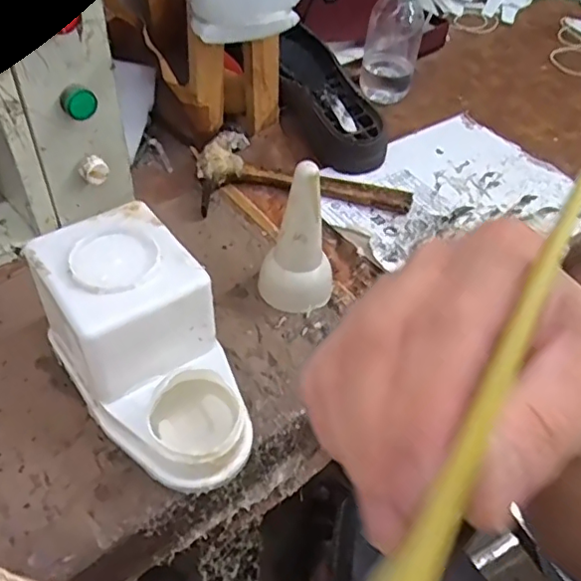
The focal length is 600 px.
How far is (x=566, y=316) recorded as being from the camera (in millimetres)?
160

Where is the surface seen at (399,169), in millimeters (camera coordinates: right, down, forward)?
(130, -144, 710)

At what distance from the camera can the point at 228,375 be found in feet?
1.600

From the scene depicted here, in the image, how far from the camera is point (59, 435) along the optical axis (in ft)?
1.498

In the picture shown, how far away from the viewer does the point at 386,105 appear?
0.823 metres

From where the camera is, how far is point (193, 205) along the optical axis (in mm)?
653

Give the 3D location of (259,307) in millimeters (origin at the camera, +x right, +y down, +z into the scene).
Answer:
(-29, 16, 555)

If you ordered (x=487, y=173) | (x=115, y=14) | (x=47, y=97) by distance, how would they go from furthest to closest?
(x=115, y=14)
(x=487, y=173)
(x=47, y=97)

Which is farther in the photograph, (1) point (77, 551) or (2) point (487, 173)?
(2) point (487, 173)

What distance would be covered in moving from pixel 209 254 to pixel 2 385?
22.5 cm

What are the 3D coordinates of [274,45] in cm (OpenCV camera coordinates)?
(-1.8, -27.5, 66.7)

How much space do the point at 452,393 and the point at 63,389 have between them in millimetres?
425

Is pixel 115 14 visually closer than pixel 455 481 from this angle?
No

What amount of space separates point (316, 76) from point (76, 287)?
18.92 inches

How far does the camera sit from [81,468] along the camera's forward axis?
440mm

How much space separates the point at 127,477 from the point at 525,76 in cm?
82.1

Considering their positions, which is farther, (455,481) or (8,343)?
(8,343)

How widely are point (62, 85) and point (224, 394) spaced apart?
30.0cm

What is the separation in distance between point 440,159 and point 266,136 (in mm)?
215

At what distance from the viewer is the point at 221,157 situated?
65.8 centimetres

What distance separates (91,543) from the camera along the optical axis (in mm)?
404

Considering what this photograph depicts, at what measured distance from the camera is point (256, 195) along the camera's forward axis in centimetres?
66.7

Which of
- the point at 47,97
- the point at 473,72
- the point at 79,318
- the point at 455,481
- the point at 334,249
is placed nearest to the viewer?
the point at 455,481
